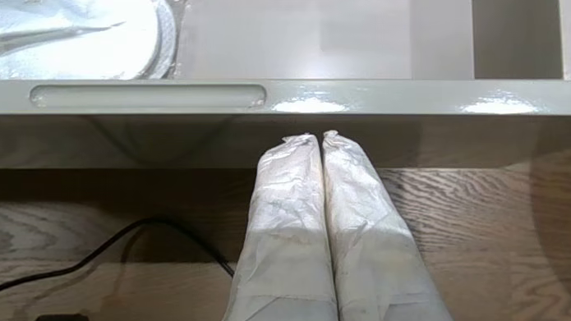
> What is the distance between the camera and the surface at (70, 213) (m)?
0.846 m.
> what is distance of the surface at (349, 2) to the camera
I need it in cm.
49.1 cm.
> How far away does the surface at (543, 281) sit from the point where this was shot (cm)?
82.5 cm.
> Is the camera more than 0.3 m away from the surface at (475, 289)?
Yes.
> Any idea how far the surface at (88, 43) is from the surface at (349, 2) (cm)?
23.5 cm.
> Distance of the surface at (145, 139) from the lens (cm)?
34.2 cm.
